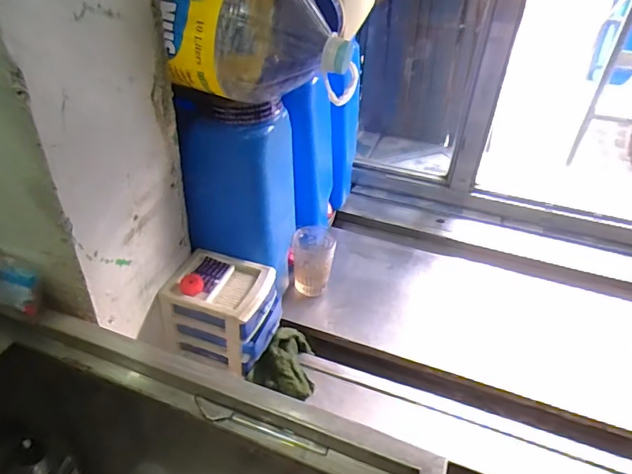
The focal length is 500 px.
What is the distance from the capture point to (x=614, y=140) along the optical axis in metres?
2.417

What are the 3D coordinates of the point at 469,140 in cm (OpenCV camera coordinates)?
(36.5, -23.1, 123.8)

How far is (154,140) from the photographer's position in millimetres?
708

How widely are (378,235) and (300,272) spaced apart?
0.337 m

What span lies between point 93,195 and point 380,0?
1.145 metres

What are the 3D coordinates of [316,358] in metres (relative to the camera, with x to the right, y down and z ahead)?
(-0.001, 0.222, 0.920)

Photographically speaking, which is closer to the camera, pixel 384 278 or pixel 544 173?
pixel 384 278

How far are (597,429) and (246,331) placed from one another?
63.1cm

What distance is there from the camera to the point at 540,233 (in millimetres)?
1260

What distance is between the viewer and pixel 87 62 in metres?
0.556

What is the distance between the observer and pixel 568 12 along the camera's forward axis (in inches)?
81.72

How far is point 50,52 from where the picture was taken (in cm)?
50.2

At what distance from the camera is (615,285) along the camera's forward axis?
1178 millimetres

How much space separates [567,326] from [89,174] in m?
0.970

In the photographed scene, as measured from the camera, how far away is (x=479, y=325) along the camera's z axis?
105.7cm

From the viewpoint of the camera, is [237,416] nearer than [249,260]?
Yes

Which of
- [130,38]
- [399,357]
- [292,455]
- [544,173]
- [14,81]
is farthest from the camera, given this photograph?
[544,173]

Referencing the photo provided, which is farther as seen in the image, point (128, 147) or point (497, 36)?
point (497, 36)

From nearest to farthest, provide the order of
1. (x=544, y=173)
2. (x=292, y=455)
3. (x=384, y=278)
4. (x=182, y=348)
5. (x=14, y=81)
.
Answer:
(x=14, y=81) < (x=292, y=455) < (x=182, y=348) < (x=384, y=278) < (x=544, y=173)

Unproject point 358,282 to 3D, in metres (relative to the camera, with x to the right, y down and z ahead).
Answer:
(0.088, 0.096, 1.066)

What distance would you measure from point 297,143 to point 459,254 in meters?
0.585

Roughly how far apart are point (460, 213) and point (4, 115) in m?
1.054

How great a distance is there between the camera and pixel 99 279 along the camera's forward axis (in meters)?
0.656
